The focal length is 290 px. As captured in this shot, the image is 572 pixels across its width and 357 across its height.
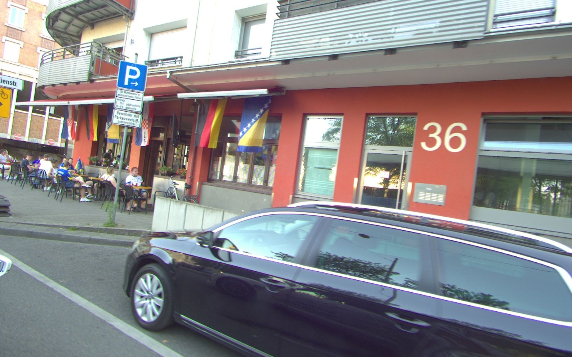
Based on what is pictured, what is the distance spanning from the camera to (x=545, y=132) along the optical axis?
21.5 feet

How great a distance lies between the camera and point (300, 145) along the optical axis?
24.9 feet

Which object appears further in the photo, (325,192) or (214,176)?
(214,176)

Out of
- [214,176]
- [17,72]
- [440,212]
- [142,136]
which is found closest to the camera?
[440,212]

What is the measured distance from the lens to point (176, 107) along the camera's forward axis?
10.1m

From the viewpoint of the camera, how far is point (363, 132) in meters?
6.76

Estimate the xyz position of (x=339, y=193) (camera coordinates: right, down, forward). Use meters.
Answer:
(1.22, 0.16, 6.91)

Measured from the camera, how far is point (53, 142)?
31149 mm

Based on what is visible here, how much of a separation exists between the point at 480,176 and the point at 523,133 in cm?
231

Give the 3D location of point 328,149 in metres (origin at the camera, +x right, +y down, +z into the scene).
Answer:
(1.03, -0.88, 7.32)

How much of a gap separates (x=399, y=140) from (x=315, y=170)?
18.1 feet

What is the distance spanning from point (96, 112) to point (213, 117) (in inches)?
257

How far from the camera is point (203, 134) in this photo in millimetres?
8600

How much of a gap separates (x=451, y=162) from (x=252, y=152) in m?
4.80

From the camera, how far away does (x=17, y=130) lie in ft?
96.7

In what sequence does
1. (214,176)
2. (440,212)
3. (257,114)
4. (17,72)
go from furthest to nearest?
(17,72) > (214,176) > (257,114) > (440,212)

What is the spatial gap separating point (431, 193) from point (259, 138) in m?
4.46

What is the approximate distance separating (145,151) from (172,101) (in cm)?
262

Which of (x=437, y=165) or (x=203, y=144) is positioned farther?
(x=203, y=144)

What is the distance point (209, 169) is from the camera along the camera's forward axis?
943 centimetres

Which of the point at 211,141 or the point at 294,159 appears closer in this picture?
the point at 294,159

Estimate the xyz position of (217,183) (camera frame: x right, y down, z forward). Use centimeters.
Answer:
(-219, -9, 915)

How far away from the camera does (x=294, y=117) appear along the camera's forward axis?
7.65 meters
